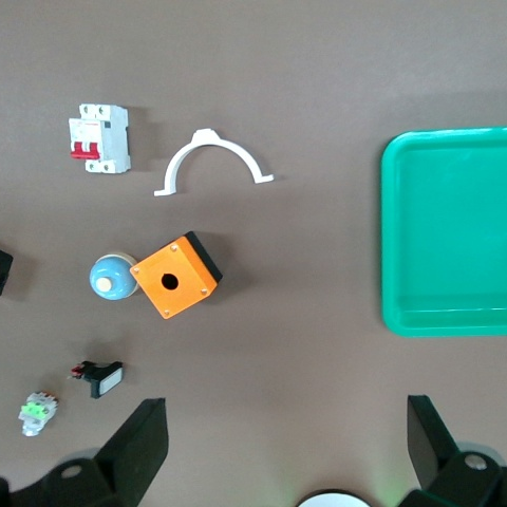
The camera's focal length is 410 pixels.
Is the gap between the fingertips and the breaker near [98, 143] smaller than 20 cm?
No.
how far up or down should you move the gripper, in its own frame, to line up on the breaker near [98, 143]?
Up by 15.1 cm.
